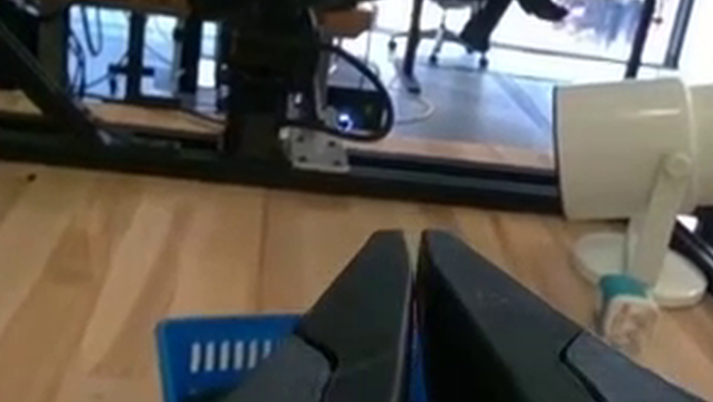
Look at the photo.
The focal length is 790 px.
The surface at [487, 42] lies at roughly 406.2cm from the camera.
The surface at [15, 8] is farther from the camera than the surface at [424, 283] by 151.7cm.
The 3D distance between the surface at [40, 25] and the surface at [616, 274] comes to 141.2cm.
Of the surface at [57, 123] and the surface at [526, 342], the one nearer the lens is the surface at [526, 342].
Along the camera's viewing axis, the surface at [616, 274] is 61.2cm out.
